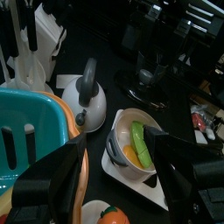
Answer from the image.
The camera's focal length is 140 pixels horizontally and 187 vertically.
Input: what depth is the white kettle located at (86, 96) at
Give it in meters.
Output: 0.282 m
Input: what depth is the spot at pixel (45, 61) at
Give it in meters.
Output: 0.347 m
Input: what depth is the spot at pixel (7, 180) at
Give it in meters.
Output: 0.239 m
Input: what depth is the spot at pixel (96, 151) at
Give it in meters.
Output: 0.334 m
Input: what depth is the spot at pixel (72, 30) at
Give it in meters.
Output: 0.573 m
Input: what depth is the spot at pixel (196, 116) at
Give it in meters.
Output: 0.814 m
